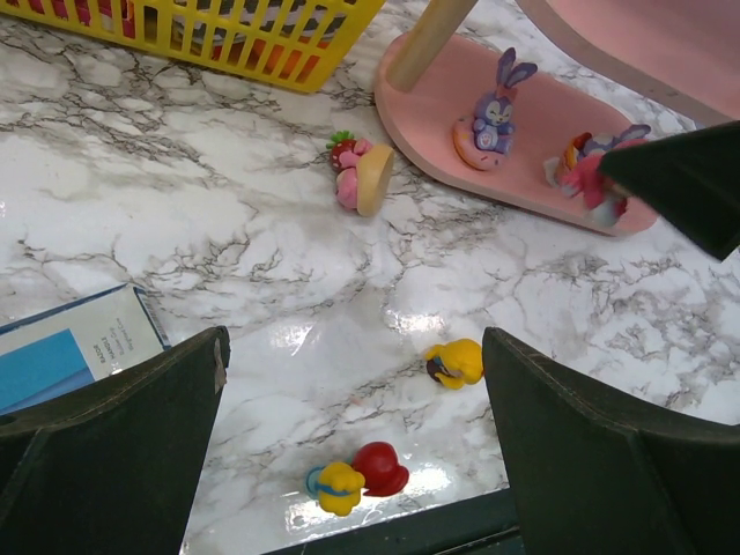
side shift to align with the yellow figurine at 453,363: 6.9cm right
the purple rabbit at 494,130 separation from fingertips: 34.4cm
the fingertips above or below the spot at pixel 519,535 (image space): above
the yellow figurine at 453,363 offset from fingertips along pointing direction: 9.7cm
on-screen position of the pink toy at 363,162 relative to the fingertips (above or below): above
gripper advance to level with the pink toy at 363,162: 22.8cm
